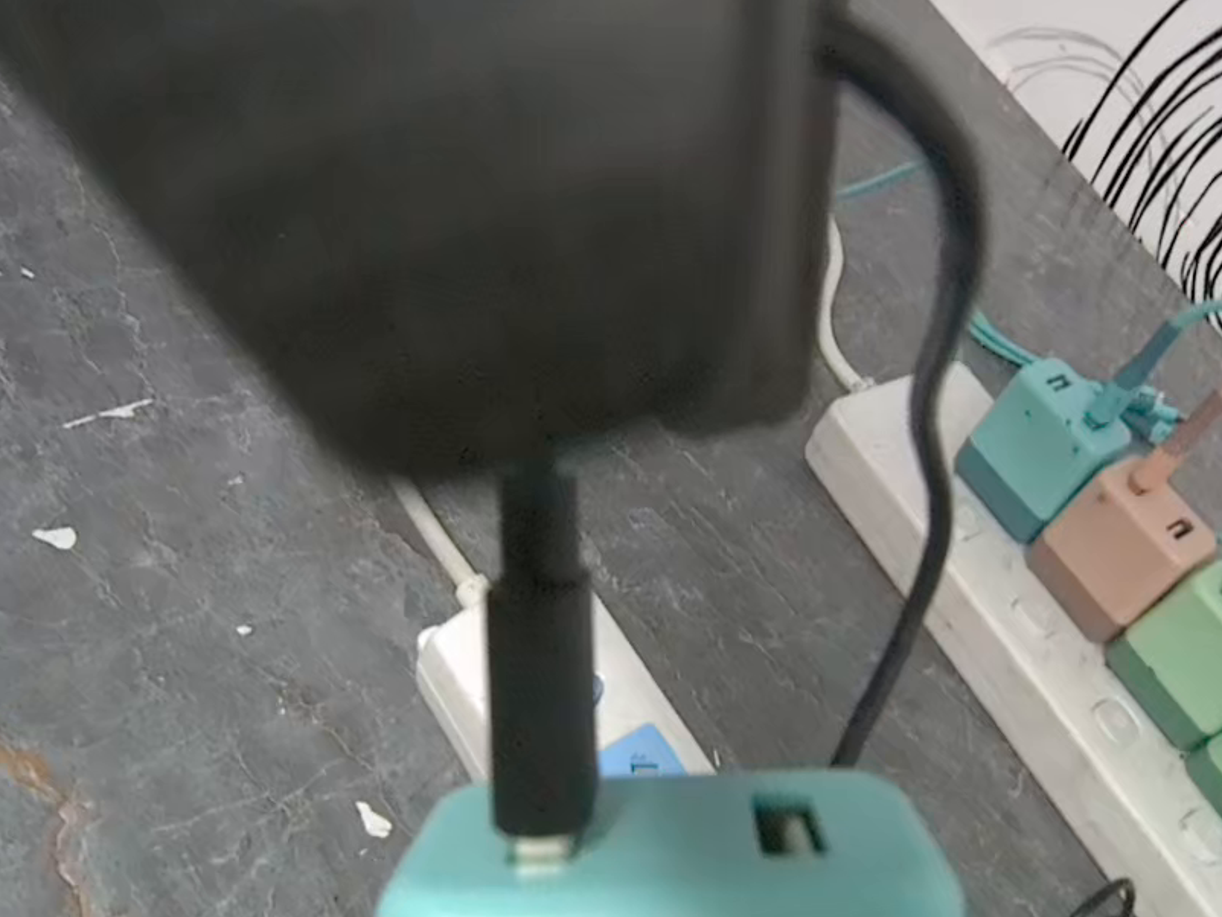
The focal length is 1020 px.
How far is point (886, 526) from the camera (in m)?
0.375
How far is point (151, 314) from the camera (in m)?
0.336
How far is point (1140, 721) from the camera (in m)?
0.346
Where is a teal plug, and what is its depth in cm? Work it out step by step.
Position in the image: (1042, 444)
Edge pixels: (998, 397), (1082, 488)
Apparent size = √((1082 − 998)² + (488 − 397)²) = 124 px
Real size ≈ 4.1 cm
Distance from the camera = focal length × real size / apparent size = 1020 × 4.1 / 124 = 33.7 cm
